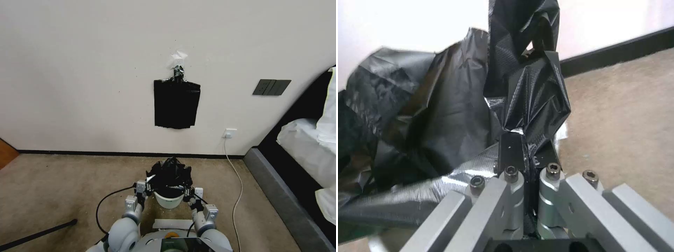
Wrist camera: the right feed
Input: Between the spot at pixel (658,19) and the spot at pixel (643,124), which is nearer the lens?
Output: Going with the spot at pixel (643,124).
Input: For this image, determine the depth of the spot at pixel (565,63). In centimetres, please.
Output: 50.6 cm or so.
Input: Report the point-to-point distance between the spot at pixel (565,26) and the spot at pixel (622,59). In centimetres, please.
Output: My estimate is 18.8 cm.
